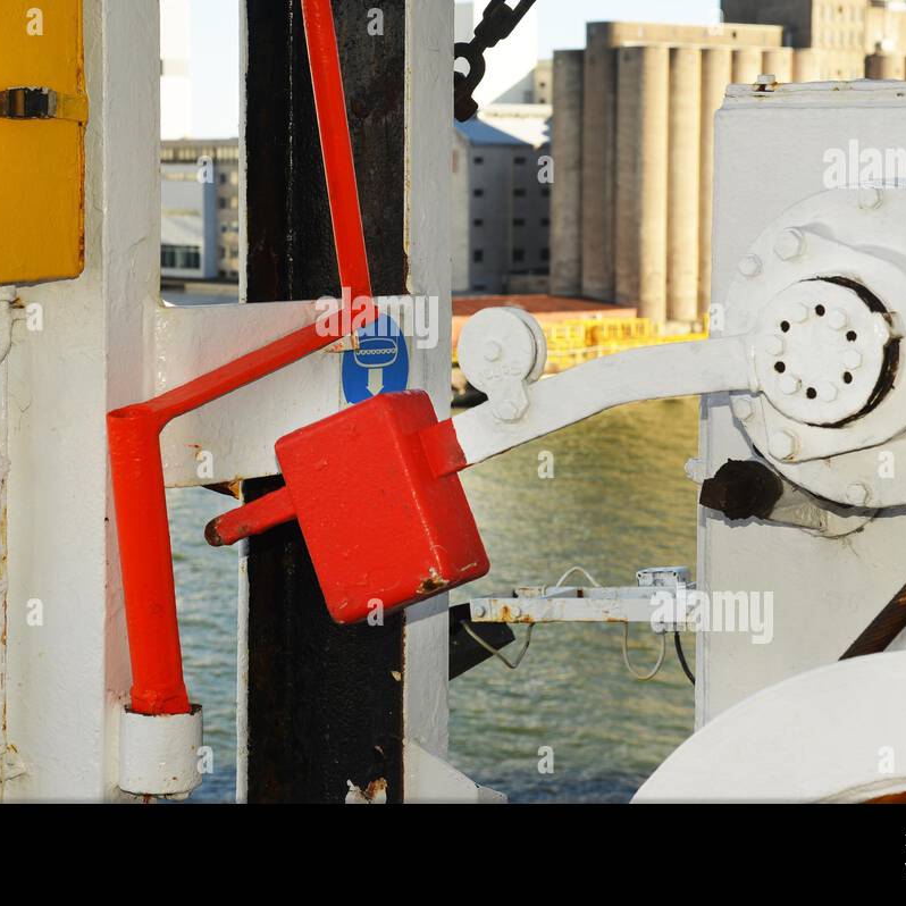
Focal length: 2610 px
Question: What distance separates the red control box at 378,508 from the camera?
Answer: 2.62 m.

Question: How wide is the red control box at 378,508, so I know how far to open the claw?
Answer: 0.16 m.

